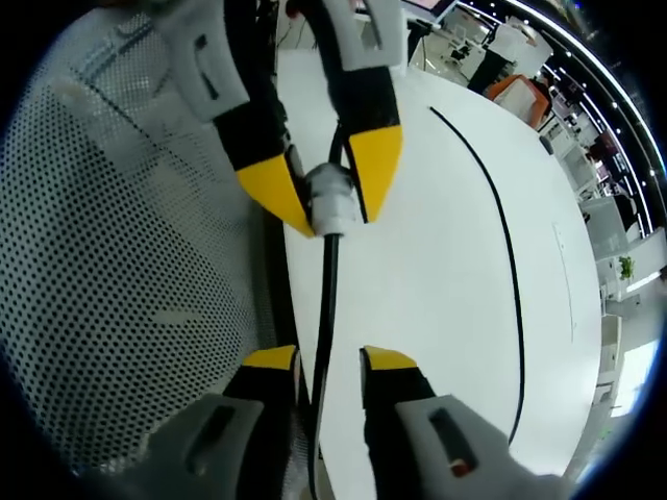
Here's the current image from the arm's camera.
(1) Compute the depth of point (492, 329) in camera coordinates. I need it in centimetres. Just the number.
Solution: 20.1
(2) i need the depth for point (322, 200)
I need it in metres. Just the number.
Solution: 0.086
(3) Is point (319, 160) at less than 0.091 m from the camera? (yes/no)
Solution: No.
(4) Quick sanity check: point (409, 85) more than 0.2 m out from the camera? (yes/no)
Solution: Yes.
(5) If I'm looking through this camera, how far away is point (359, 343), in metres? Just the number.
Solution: 0.172
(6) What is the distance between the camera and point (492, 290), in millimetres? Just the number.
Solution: 218
